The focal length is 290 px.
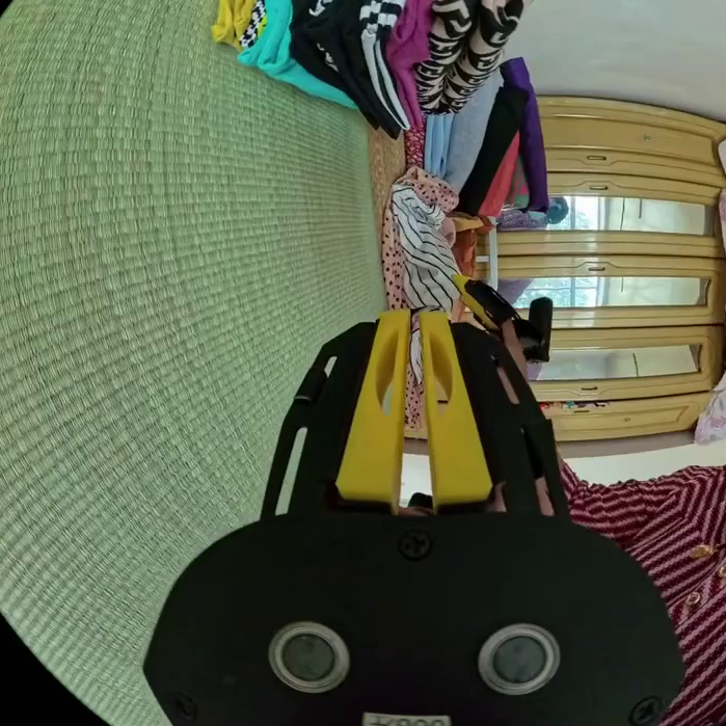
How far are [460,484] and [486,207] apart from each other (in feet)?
3.006

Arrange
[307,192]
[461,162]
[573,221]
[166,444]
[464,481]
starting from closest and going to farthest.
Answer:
[464,481]
[166,444]
[307,192]
[461,162]
[573,221]

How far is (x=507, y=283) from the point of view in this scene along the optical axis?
47.97 inches

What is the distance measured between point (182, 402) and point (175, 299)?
0.065 meters

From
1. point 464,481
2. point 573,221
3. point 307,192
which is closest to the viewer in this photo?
point 464,481

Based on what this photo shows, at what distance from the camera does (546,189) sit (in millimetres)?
686

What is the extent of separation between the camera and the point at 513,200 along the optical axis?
0.753 m

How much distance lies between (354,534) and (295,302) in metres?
0.258

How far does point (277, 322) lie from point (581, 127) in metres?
1.452

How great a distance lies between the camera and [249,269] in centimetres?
22.7

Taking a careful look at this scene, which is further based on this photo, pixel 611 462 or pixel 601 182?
pixel 611 462

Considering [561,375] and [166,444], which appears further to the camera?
[561,375]

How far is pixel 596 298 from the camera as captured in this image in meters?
1.061

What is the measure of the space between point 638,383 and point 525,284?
0.841 m

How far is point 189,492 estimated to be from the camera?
176 millimetres

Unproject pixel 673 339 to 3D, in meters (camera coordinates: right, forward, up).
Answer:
(1.580, 0.935, 0.065)

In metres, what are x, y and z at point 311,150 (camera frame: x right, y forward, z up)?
(-0.069, 0.273, 0.234)

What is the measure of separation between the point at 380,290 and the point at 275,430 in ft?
1.020

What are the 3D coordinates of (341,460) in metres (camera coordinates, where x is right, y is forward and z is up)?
(-0.006, 0.074, -0.025)

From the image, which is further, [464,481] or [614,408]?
[614,408]

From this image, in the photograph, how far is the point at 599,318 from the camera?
1.089m

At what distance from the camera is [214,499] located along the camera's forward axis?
0.635 feet

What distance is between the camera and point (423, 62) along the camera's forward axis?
14.5 cm
